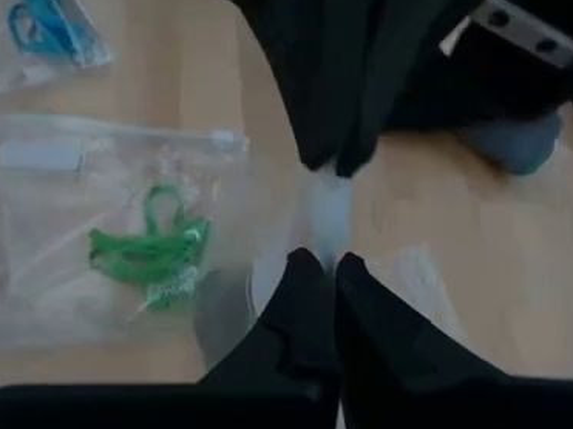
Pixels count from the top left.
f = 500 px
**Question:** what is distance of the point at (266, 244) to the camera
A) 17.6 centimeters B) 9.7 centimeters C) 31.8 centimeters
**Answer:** C) 31.8 centimeters

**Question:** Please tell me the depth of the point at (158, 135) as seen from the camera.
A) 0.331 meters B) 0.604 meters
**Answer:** A) 0.331 meters

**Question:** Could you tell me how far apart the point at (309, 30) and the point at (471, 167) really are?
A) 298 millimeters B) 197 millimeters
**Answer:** A) 298 millimeters

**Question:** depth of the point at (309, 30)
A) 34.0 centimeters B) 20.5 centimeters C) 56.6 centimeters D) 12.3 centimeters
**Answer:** D) 12.3 centimeters

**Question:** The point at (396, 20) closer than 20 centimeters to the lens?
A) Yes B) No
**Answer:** A) Yes

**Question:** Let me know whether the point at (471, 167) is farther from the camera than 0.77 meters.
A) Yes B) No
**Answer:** B) No

